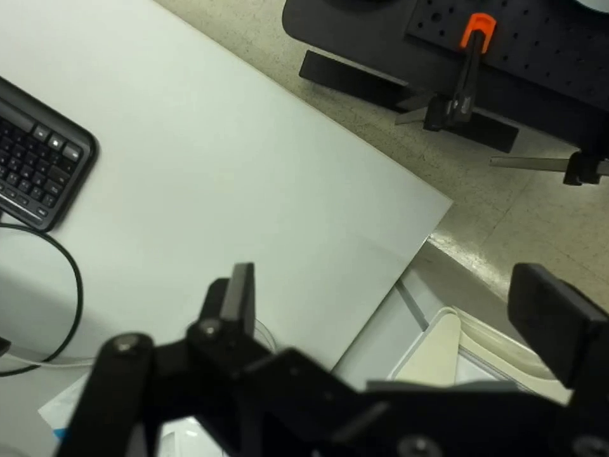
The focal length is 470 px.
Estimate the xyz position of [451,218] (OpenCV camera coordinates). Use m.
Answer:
(0.465, -0.031, 1.486)

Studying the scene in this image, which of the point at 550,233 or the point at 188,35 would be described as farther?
the point at 550,233

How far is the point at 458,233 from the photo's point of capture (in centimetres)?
149.5

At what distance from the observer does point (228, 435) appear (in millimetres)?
108

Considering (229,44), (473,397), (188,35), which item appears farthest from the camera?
(229,44)

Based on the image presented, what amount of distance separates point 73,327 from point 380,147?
39.84 inches

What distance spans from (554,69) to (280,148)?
14.01 inches

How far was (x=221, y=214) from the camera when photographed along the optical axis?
0.701 meters

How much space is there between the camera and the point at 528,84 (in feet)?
1.789

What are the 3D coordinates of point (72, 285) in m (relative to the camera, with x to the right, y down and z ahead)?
(-0.366, 0.091, 0.728)

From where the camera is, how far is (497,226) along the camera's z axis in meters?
1.491

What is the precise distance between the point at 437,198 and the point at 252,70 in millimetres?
328

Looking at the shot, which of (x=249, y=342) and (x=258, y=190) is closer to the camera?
(x=249, y=342)

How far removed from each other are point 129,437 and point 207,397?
1.38 inches

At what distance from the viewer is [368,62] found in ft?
1.807

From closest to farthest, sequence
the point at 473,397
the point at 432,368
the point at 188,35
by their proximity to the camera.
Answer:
the point at 473,397
the point at 432,368
the point at 188,35

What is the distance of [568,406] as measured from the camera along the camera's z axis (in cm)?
8.3

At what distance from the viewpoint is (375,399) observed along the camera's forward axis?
8.6cm

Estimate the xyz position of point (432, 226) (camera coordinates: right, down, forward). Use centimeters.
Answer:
(19.2, -0.3, 70.1)

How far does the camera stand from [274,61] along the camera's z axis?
1.387m

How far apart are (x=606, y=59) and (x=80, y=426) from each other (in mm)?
619

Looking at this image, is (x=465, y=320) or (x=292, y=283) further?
(x=292, y=283)

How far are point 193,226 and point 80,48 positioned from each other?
296mm
